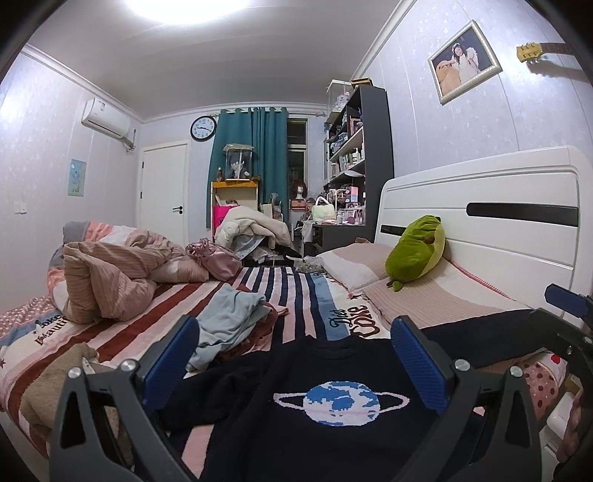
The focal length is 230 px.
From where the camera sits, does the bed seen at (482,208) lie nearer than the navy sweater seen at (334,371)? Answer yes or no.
no
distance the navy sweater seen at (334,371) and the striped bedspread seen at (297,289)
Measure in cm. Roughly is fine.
About 63 cm apart.
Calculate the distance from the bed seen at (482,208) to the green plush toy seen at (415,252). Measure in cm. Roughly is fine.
Estimated: 36 cm.
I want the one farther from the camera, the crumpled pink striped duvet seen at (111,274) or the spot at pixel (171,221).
the spot at pixel (171,221)
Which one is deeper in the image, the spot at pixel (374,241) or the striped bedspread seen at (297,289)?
My answer is the spot at pixel (374,241).
